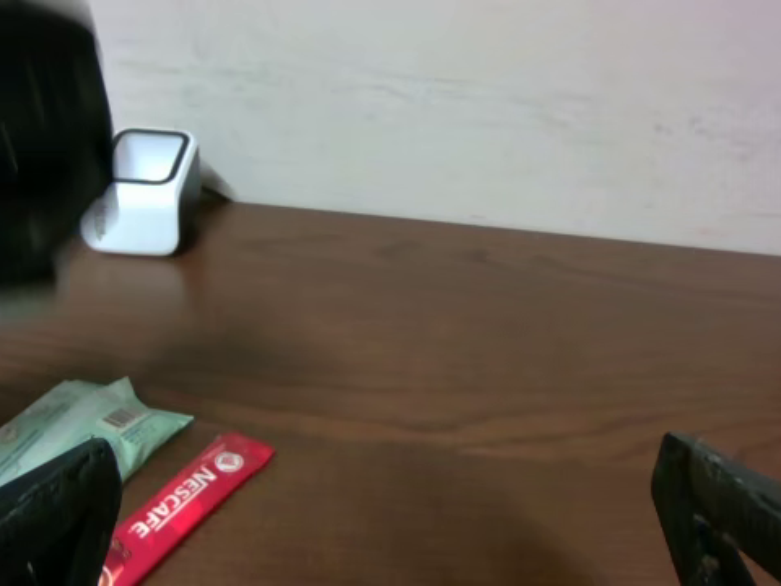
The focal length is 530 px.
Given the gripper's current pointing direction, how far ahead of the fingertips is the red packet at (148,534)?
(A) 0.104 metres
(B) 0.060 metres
A
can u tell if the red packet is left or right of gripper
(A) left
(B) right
A
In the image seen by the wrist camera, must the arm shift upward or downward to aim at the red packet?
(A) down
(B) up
A
